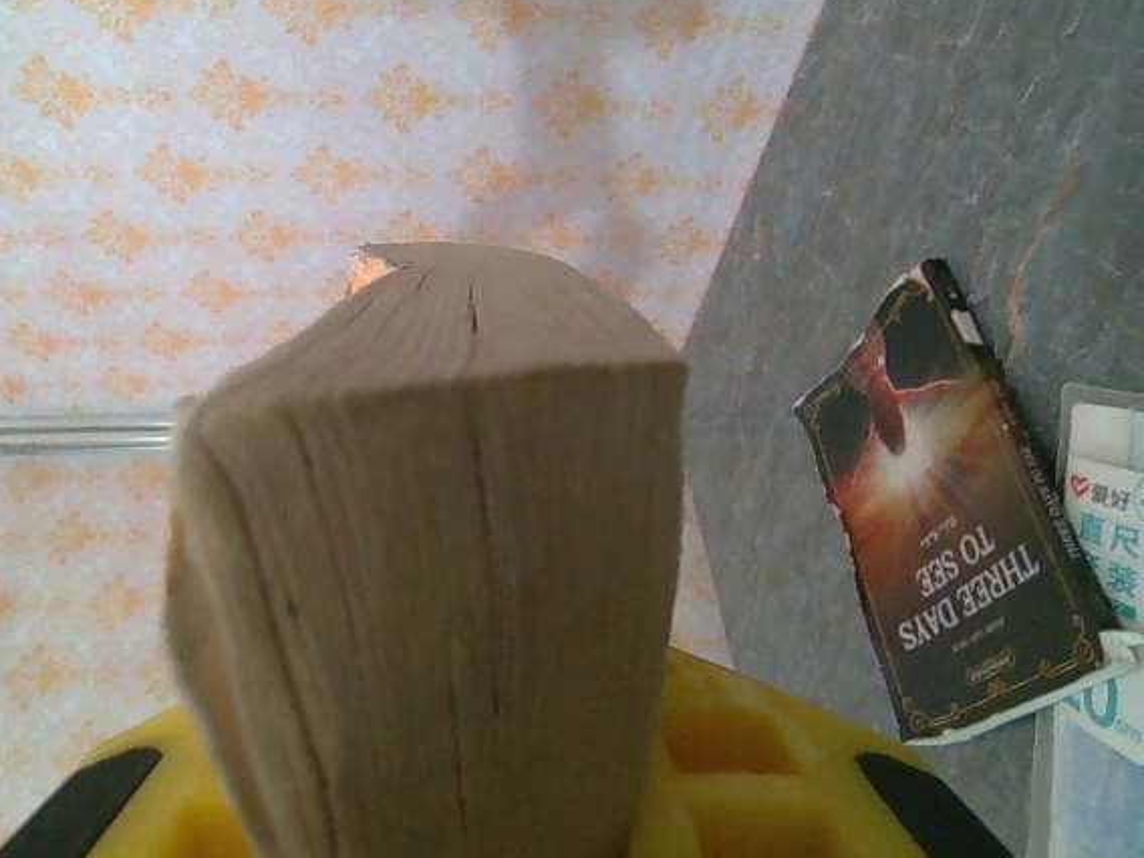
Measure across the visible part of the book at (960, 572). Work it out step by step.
Actual size ≈ 21.0 cm
Endpoints: (851, 350), (1029, 711)
Apparent size = √((1029 - 851)² + (711 - 350)²) = 402 px
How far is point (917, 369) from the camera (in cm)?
41.3
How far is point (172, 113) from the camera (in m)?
0.575
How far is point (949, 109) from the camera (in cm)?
40.3
